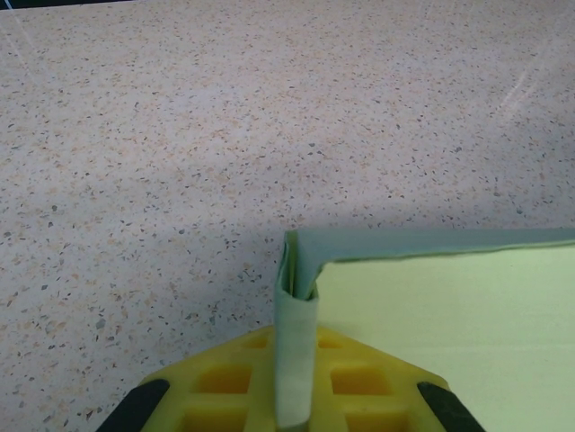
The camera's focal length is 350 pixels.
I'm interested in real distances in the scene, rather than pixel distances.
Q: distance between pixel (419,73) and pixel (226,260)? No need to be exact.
246 mm.
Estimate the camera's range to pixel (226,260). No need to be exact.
195 mm.
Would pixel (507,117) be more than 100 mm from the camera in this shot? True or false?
True.
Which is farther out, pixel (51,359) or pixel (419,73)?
Pixel (419,73).
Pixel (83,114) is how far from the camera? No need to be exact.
258 mm.
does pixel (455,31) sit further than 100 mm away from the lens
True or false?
True.
